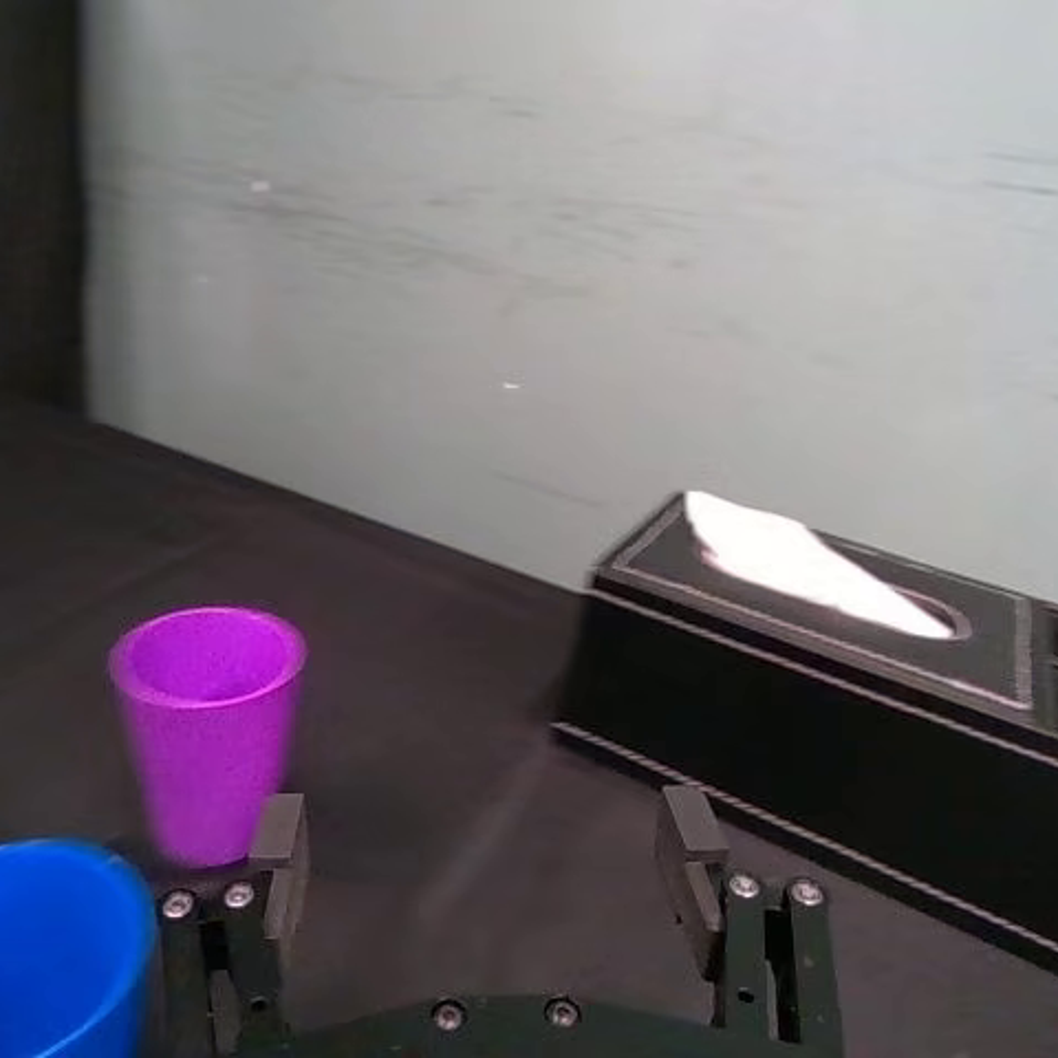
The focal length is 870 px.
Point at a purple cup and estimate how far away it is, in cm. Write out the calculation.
Pixel: (206, 677)
Endpoints: (208, 609), (208, 865)
Span in the image = 865 - 609 = 256 px
Actual span ≈ 9.5 cm
Depth = focal length * actual span / span in the image = 870 * 9.5 / 256 = 32.3 cm
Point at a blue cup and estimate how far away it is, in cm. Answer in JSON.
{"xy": [14, 953], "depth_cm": 23.0}
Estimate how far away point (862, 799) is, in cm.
34.1
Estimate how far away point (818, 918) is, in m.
0.14
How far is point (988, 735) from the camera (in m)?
0.31
